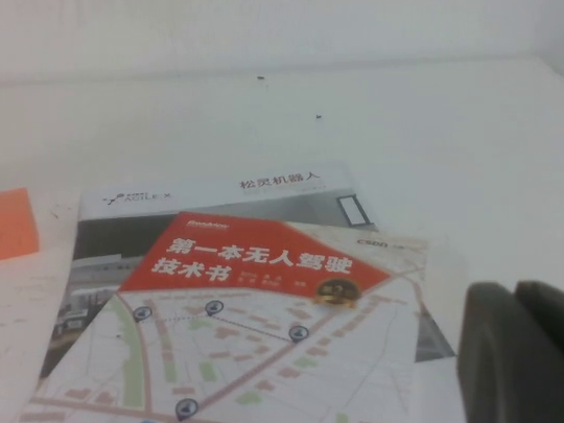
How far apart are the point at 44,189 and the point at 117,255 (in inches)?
5.89

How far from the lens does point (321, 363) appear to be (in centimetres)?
32.4

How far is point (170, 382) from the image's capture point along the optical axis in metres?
0.315

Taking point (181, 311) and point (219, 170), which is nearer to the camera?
point (181, 311)

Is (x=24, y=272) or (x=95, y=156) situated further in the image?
(x=95, y=156)

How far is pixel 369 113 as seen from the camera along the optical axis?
2.172 ft

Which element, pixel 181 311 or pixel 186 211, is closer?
pixel 181 311

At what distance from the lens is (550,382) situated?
0.265ft

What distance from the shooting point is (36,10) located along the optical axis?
29.94 inches

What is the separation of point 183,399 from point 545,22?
2.267 feet

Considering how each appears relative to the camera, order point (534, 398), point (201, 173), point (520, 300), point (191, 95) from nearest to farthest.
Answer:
point (534, 398)
point (520, 300)
point (201, 173)
point (191, 95)

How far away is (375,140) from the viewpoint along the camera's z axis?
602 mm

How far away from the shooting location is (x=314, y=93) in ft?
2.370

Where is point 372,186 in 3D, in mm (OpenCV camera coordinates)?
(74, -21, 520)

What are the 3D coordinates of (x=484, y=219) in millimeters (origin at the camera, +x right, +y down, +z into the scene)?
(147, 6, 468)

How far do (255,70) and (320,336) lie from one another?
531 mm

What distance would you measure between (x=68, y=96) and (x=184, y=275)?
1.483 ft

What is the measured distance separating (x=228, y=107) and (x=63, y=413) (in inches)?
17.91

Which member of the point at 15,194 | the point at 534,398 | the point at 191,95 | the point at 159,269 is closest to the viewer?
the point at 534,398

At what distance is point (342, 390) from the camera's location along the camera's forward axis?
1.012 feet

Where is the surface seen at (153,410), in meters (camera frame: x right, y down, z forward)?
(-0.061, 0.095, 0.299)

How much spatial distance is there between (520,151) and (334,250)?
245 mm

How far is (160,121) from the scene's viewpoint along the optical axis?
26.51 inches
